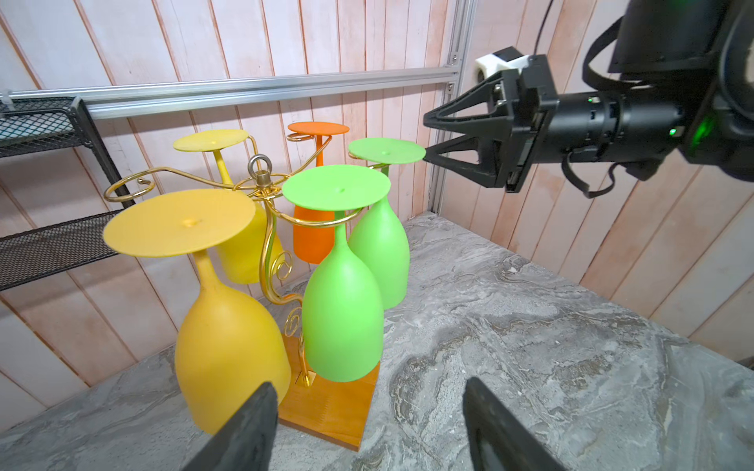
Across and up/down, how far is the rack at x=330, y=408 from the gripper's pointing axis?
left: 56 mm, down: 279 mm

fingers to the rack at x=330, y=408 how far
about 332 mm

